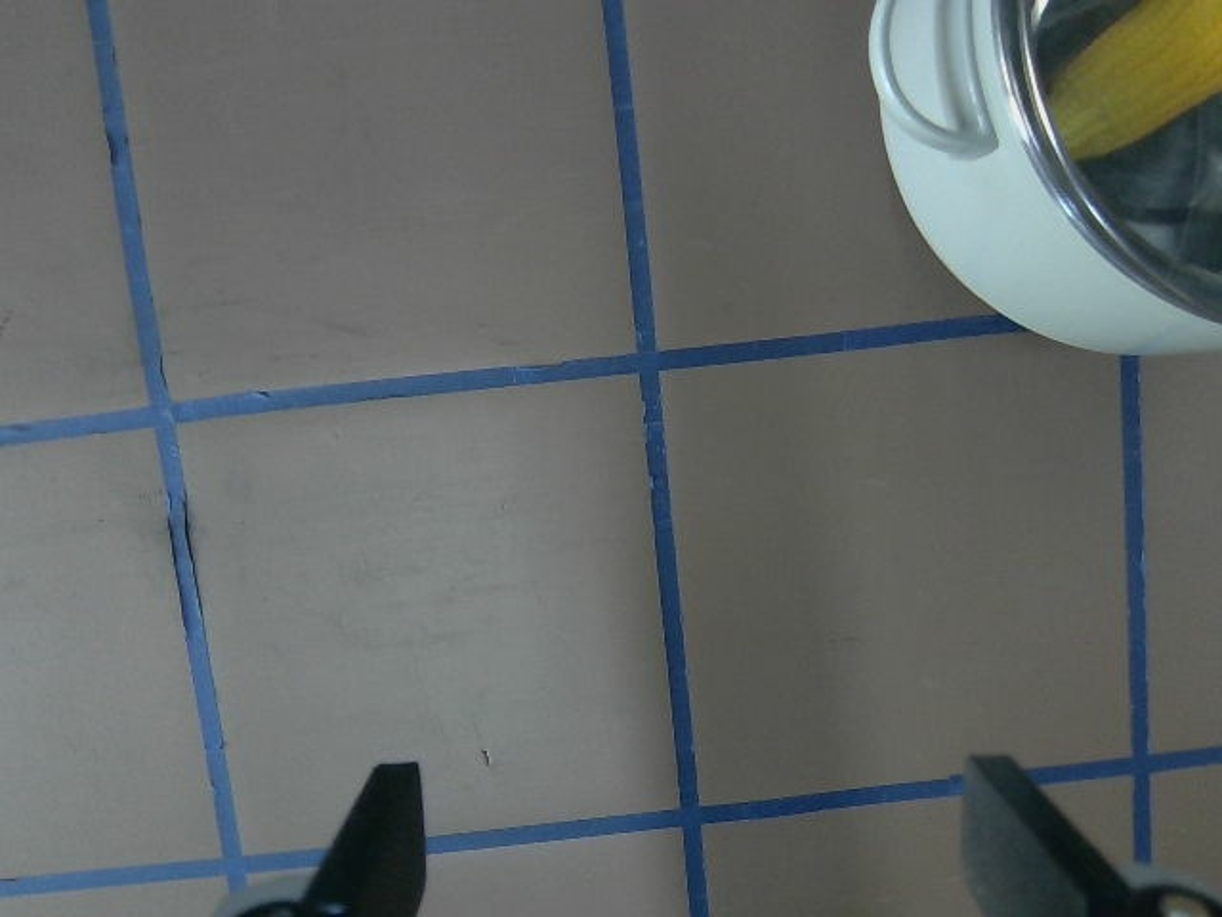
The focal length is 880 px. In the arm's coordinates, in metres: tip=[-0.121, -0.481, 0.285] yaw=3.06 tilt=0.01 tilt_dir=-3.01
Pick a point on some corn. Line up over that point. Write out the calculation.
Corn: at (1152, 67)
Where the gripper would land: (634, 517)
Error right in the picture ~ 0.202 m
Error up in the picture ~ 0.190 m
Picture right, in the arm's axes = (cos(yaw), sin(yaw)) = (cos(3.06), sin(3.06)) = (-0.997, 0.082)
Picture up, in the arm's axes = (-sin(yaw), cos(yaw)) = (-0.082, -0.997)
Move = error right * picture right + error up * picture up = 0.202 * (-0.997, 0.082) + 0.190 * (-0.082, -0.997) = (-0.217, -0.173) m
New position = tip + move = (-0.121, -0.481) + (-0.217, -0.173) = (-0.338, -0.654) m
Length of the move = sqrt((-0.217)**2 + (-0.173)**2) = 0.278 m
Lined up to begin with (within 0.02 m)? 0.278 >= 0.02, so no
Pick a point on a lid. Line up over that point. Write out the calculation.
Lid: at (1114, 81)
Where the gripper would land: (634, 517)
Error right in the picture ~ 0.188 m
Error up in the picture ~ 0.185 m
Picture right, in the arm's axes = (cos(yaw), sin(yaw)) = (cos(3.06), sin(3.06)) = (-0.997, 0.082)
Picture up, in the arm's axes = (-sin(yaw), cos(yaw)) = (-0.082, -0.997)
Move = error right * picture right + error up * picture up = 0.188 * (-0.997, 0.082) + 0.185 * (-0.082, -0.997) = (-0.203, -0.169) m
New position = tip + move = (-0.121, -0.481) + (-0.203, -0.169) = (-0.324, -0.650) m
Length of the move = sqrt((-0.203)**2 + (-0.169)**2) = 0.264 m
Lined up to begin with (within 0.02 m)? 0.264 >= 0.02, so no
